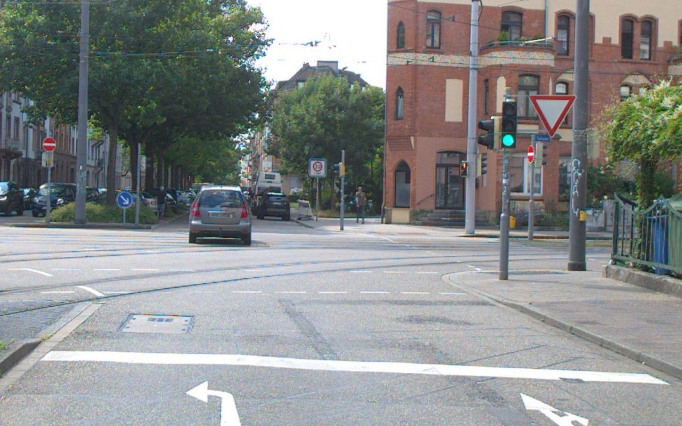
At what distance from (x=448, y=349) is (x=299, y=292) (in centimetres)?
525

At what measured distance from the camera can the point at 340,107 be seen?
237 ft

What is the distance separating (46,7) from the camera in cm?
4220

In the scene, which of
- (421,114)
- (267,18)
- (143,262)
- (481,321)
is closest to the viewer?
(481,321)

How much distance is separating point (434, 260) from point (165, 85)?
23.5 m

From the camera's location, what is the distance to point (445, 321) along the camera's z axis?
12388mm

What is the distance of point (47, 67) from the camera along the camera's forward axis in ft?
141

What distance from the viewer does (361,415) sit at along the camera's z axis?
6817 millimetres

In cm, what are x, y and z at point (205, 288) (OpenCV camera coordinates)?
(-205, 110, 1496)

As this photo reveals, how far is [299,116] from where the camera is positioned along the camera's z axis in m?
73.0

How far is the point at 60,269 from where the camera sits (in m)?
17.3

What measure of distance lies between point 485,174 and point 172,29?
57.9 ft

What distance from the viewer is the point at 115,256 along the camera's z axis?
21130mm

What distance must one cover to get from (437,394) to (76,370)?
9.53 ft

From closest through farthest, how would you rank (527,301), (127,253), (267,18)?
(527,301) → (127,253) → (267,18)

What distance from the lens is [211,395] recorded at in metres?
7.29

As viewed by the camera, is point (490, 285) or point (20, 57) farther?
point (20, 57)

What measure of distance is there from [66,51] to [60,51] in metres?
0.28

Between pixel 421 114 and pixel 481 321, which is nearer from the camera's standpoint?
pixel 481 321

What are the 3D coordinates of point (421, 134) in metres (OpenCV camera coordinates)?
(3.99, -3.77, 50.28)

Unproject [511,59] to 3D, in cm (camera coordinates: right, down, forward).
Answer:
(830, -716, 4942)

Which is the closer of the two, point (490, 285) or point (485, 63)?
point (490, 285)

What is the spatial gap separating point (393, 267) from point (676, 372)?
1131 cm
